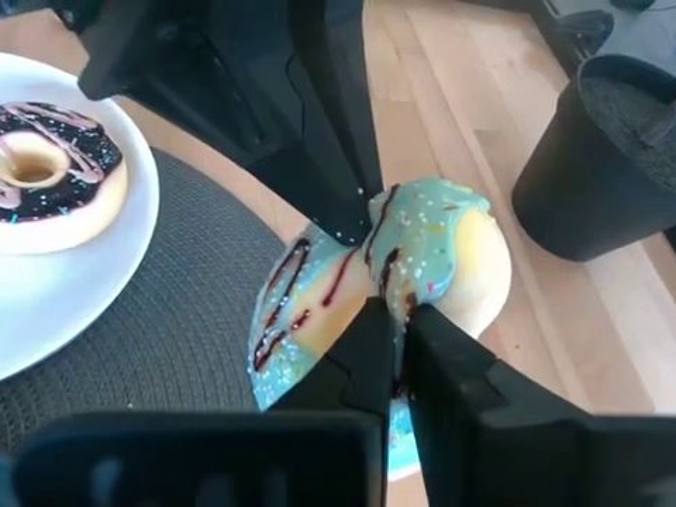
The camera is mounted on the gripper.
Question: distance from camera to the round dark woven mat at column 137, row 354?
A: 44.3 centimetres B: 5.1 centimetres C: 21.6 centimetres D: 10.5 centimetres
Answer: C

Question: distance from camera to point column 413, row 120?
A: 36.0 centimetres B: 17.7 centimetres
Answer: A

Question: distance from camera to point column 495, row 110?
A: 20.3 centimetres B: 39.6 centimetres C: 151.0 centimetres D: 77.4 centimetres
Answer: B

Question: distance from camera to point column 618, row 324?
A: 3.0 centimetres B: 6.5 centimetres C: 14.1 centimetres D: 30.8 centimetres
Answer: D

